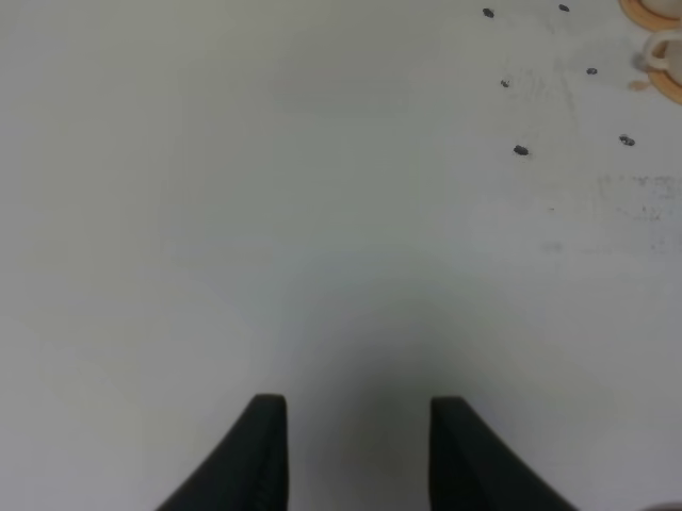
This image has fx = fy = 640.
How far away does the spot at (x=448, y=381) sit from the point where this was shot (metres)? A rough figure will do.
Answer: 0.33 m
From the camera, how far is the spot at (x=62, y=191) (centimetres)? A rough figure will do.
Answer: 38 cm
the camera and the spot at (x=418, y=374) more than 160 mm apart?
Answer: Yes
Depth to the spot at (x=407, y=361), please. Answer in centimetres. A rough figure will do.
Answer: 34 cm
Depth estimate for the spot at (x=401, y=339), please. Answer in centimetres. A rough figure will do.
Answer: 34 cm
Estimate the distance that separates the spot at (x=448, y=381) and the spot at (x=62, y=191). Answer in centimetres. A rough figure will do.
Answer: 24 cm
